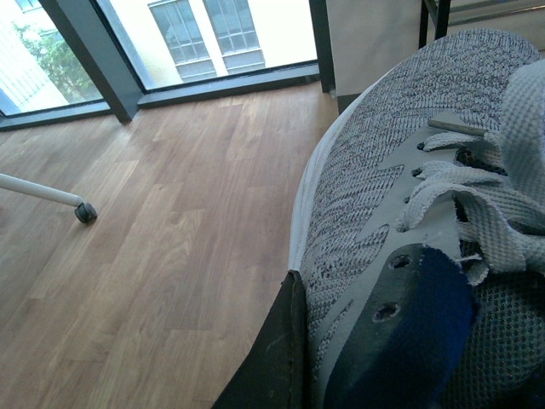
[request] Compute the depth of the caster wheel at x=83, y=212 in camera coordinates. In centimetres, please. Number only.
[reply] 101.7
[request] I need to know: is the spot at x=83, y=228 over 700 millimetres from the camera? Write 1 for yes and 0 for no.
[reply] 1
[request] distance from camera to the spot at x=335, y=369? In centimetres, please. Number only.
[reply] 6.5
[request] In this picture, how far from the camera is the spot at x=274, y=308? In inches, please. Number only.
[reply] 3.3
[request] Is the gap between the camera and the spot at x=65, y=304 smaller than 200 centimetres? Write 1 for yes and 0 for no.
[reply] 1
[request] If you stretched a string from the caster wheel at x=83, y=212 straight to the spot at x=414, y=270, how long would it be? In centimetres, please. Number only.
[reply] 112.2
